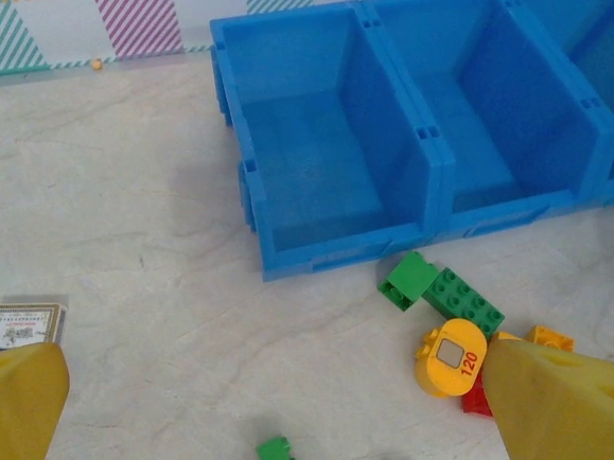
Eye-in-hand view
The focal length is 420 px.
Question: Interpolating halfway from the small printed card at (22, 329) toward the green lego at (410, 277), is the new point to the left or right of where you started?
Answer: right

Question: Going sideways from the right border of the picture to the green lego at (410, 277), would the path cross the small printed card at (22, 329)'s horizontal position?
Answer: no

